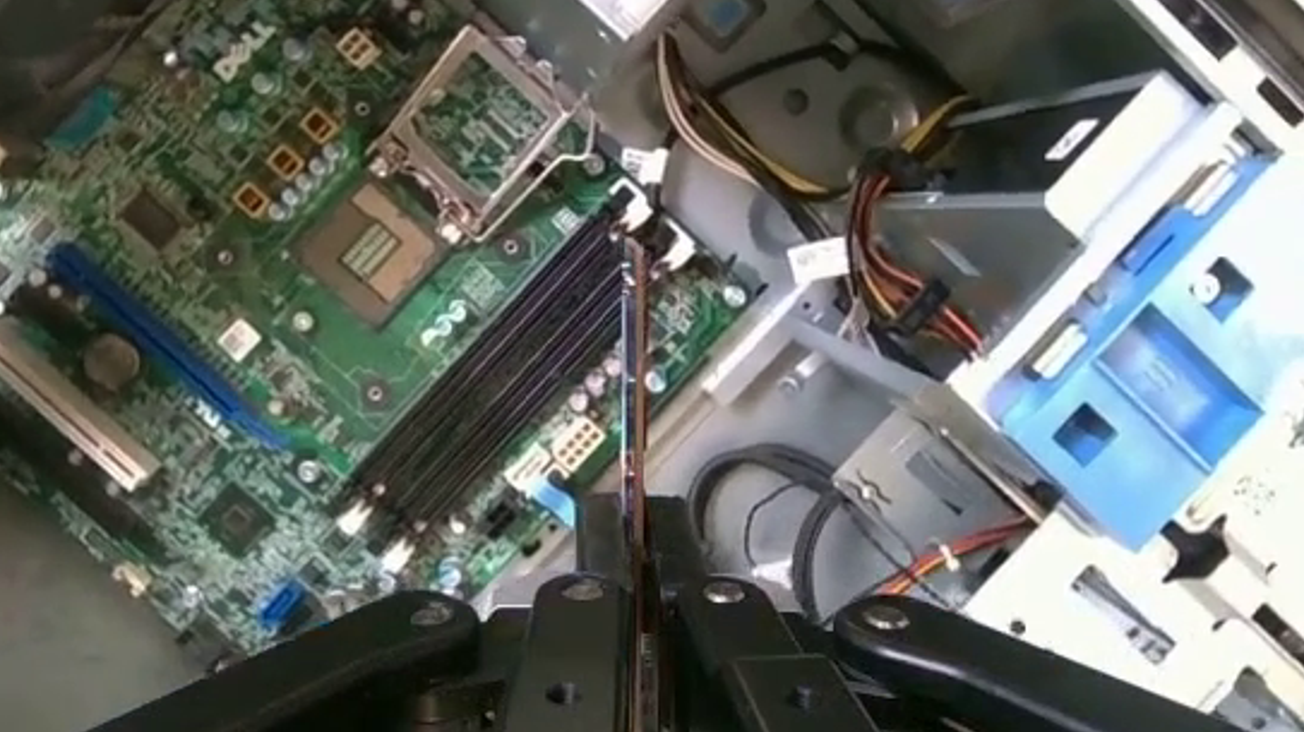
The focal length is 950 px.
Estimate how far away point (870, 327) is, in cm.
34.1
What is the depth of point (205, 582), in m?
0.361
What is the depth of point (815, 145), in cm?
36.5
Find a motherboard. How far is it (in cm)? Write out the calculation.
Location: (279, 330)
Opposite edges: (94, 555), (525, 58)
Size in the image = sqrt((525 - 94)^2 + (555 - 58)^2) = 658 px
True size: about 24.8 cm
Depth = focal length * true size / size in the image = 950 * 24.8 / 658 = 35.8 cm
